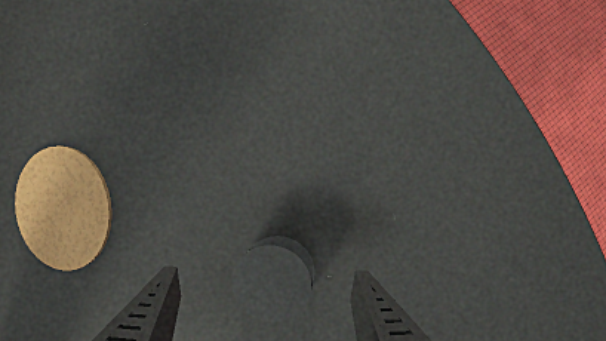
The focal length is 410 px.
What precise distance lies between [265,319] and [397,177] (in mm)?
110

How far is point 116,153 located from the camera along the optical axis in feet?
0.82

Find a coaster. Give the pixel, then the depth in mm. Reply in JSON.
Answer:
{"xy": [62, 208], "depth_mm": 251}

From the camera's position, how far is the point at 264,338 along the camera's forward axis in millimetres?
245

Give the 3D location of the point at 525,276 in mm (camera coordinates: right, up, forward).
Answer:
(142, -64, 229)

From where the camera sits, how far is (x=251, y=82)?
0.24 m

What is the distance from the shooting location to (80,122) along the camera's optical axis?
0.25 meters

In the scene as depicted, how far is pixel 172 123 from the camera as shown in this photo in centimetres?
24.6

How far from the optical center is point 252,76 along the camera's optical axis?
0.24 metres

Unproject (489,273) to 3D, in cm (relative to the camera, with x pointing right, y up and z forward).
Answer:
(11.6, -6.1, 23.1)

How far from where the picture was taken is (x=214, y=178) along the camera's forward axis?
245 millimetres

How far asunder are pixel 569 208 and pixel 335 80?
0.17 metres

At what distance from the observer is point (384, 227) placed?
0.775 ft

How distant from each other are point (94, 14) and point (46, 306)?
0.728ft
